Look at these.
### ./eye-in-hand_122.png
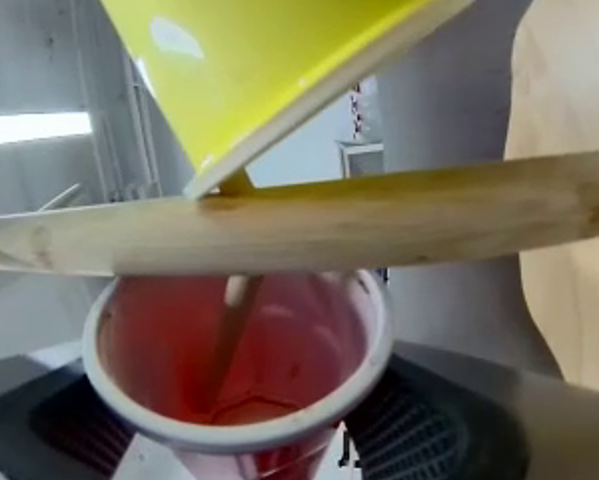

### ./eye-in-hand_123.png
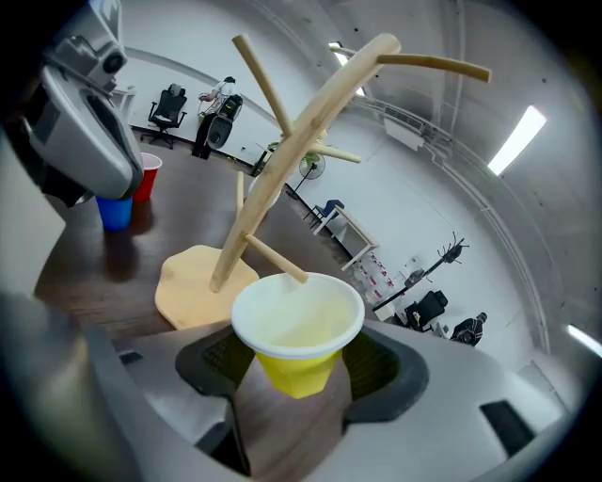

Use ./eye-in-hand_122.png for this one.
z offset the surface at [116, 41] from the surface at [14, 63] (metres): 0.83
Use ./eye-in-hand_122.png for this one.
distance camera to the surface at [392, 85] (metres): 0.33
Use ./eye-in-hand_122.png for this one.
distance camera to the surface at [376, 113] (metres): 2.58
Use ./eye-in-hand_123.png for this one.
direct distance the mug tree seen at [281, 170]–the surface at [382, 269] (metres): 2.92
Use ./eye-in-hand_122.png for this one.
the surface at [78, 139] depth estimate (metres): 2.67
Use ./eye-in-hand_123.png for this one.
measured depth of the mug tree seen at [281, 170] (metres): 0.09
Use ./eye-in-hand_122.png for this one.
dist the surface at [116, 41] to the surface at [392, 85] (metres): 3.78
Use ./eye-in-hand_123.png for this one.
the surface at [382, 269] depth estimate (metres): 2.50
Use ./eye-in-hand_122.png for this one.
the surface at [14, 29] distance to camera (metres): 1.66
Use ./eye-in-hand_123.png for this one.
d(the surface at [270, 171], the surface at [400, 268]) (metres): 3.01
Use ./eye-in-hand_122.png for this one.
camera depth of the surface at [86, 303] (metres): 2.78
